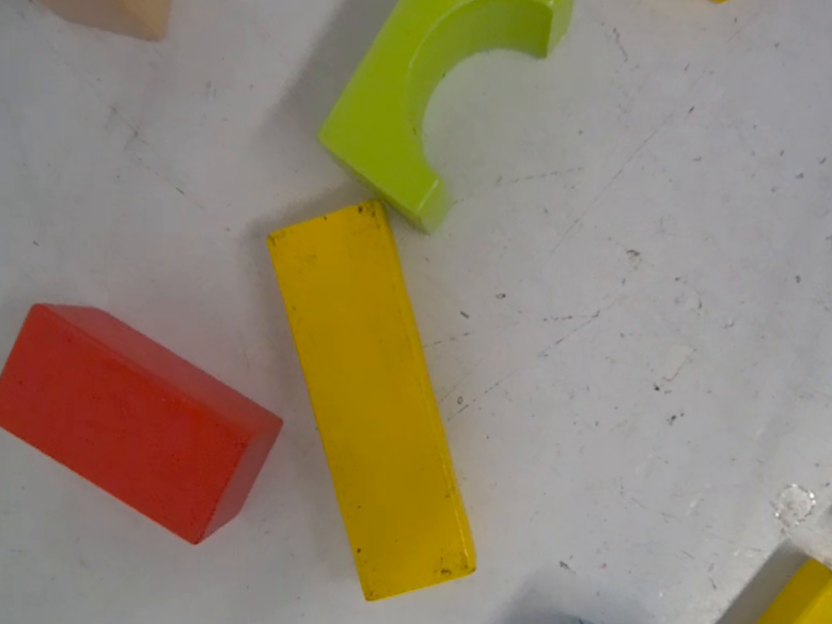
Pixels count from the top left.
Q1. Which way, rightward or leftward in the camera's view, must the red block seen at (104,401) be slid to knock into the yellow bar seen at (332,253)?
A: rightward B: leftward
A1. A

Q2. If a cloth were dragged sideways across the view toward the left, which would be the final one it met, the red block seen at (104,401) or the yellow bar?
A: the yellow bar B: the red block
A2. B

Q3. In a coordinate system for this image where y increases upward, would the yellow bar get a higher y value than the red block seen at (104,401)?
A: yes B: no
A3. A

